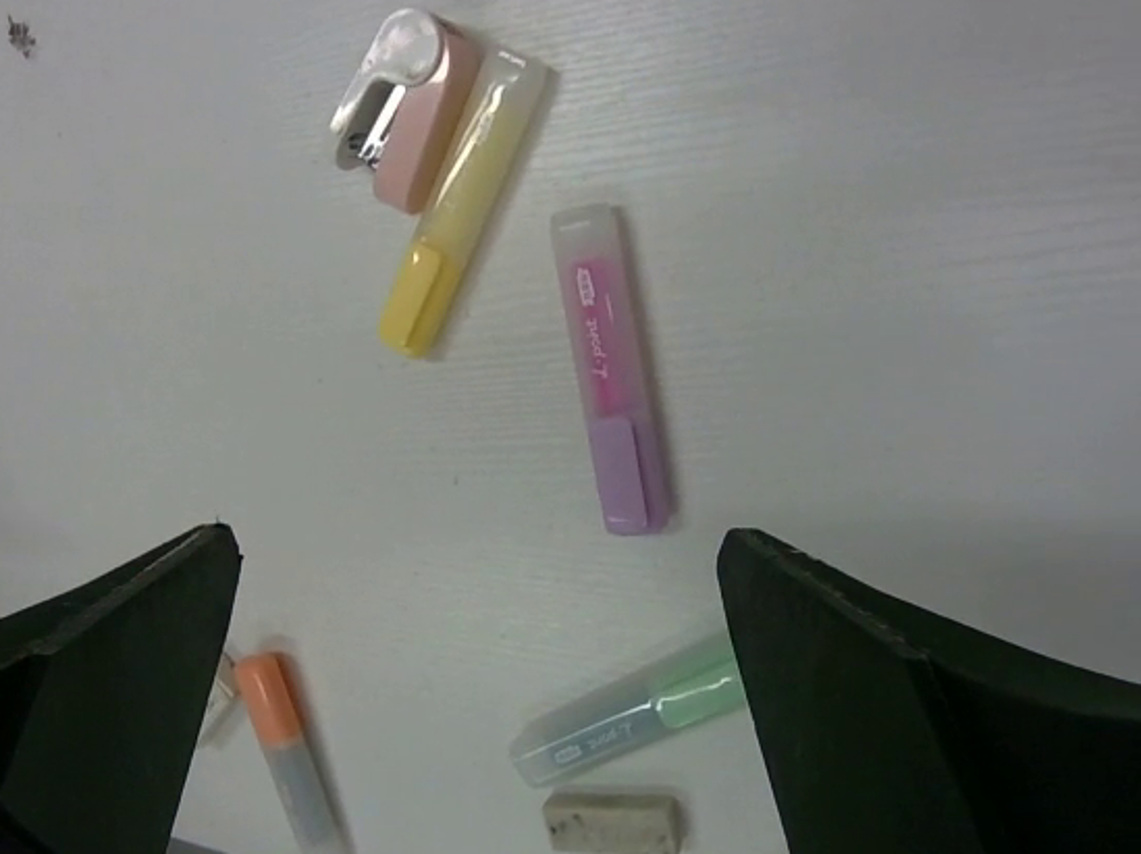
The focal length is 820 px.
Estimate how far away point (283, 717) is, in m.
0.390
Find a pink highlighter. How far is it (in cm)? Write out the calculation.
Location: (589, 242)
Edge pixels: (581, 207), (642, 532)
Size in pixels = sqrt((642 - 581)**2 + (532 - 207)**2) = 331 px
Real size ~ 11.5 cm
Distance = focal length * real size / size in pixels = 820 * 11.5 / 331 = 28.5 cm
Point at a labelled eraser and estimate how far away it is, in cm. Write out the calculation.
Location: (585, 819)
Edge pixels: (545, 822), (682, 826)
Size in pixels = sqrt((682 - 545)**2 + (826 - 822)**2) = 137 px
Real size ~ 5.6 cm
Distance = focal length * real size / size in pixels = 820 * 5.6 / 137 = 33.5 cm
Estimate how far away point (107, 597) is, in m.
0.105
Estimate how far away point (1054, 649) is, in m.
0.251
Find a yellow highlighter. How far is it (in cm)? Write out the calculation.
Location: (506, 96)
Edge pixels: (402, 351), (521, 56)
Size in pixels = sqrt((521 - 402)**2 + (351 - 56)**2) = 318 px
Real size ~ 11.3 cm
Distance = focal length * real size / size in pixels = 820 * 11.3 / 318 = 29.1 cm
